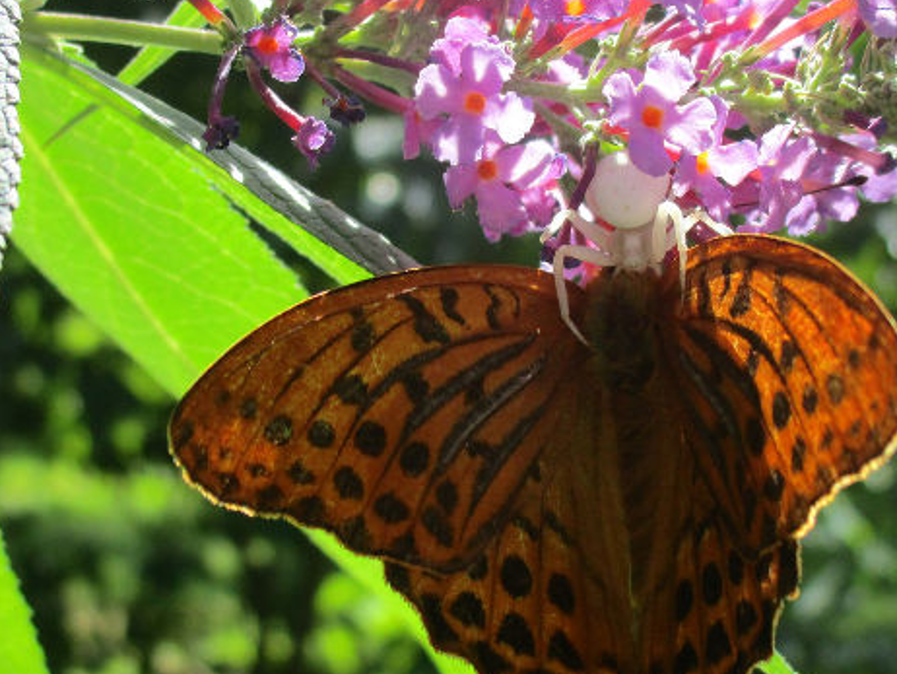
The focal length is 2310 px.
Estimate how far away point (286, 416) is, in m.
0.171
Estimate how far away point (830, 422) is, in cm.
17.4
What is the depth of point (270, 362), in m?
0.168
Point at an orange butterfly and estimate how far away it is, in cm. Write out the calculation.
Position in the image: (567, 457)
Opposite edges: (171, 445), (882, 457)
Size in the image = √((882 - 171)² + (457 - 445)²) = 711 px
True size ≈ 5.6 cm
Depth = focal length × true size / size in the image = 2310 × 5.6 / 711 = 18.2 cm
